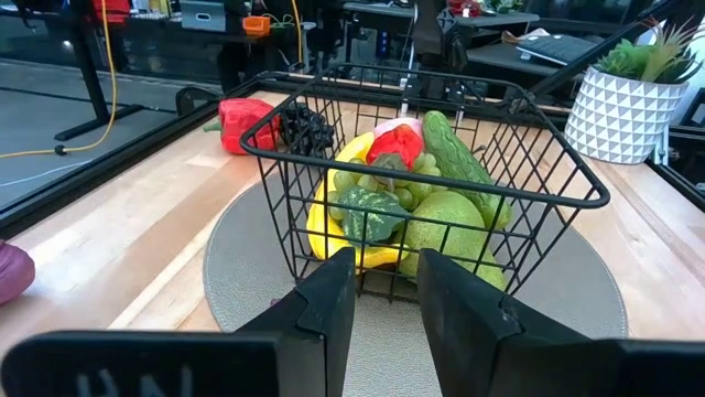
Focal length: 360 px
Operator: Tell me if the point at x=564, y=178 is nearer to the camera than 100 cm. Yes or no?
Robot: Yes.
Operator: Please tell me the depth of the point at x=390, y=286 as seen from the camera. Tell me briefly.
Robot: Measured from the camera, the point at x=390, y=286 is 29.6 cm away.
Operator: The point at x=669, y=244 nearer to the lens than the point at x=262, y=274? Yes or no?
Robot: No.
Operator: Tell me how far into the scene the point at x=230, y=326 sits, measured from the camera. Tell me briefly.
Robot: Measured from the camera, the point at x=230, y=326 is 26.0 cm away.
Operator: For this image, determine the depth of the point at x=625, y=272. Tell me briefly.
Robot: From the lens, the point at x=625, y=272 is about 33.7 cm away.
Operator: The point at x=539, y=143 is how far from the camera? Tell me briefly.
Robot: In this image, the depth of the point at x=539, y=143 is roughly 59.4 cm.
